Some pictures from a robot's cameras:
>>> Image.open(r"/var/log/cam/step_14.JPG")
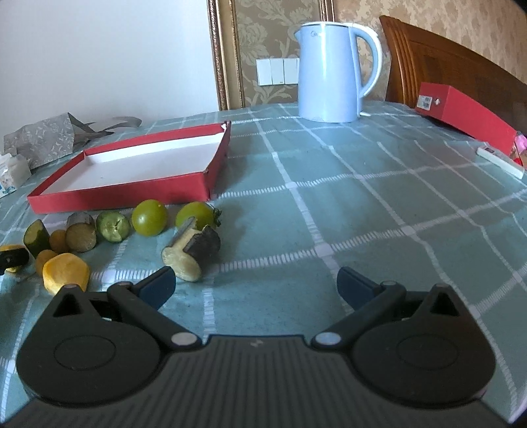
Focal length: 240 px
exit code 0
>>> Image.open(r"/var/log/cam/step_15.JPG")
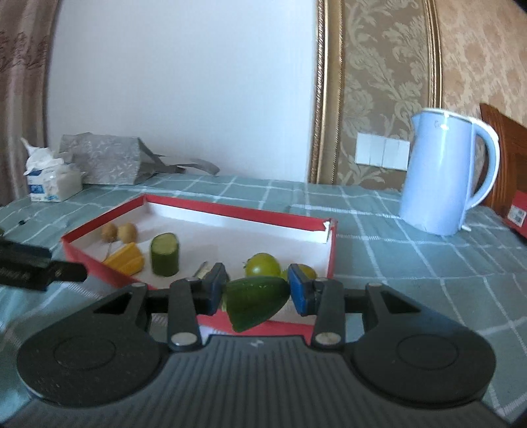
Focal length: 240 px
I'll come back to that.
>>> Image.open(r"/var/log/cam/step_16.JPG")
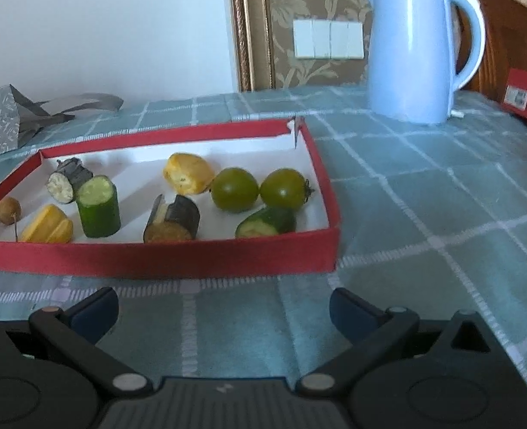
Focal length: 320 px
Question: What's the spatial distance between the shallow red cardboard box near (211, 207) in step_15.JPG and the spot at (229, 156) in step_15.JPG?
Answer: 465 mm

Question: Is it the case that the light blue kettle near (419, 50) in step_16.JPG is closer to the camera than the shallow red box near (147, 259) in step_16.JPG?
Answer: no

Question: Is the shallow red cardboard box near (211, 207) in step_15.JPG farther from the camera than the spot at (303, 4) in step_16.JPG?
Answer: no

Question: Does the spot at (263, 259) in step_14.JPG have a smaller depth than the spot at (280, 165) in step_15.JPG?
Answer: yes

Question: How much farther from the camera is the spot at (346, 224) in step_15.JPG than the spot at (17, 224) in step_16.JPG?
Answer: 161 mm

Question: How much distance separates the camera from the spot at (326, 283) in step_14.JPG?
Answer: 162 mm

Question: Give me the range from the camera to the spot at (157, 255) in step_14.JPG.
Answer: 198 mm

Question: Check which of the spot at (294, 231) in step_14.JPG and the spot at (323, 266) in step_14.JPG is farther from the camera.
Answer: the spot at (294, 231) in step_14.JPG

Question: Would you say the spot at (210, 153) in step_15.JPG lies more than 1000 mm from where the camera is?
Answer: no

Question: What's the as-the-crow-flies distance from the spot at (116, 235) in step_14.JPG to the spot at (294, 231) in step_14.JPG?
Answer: 169 mm

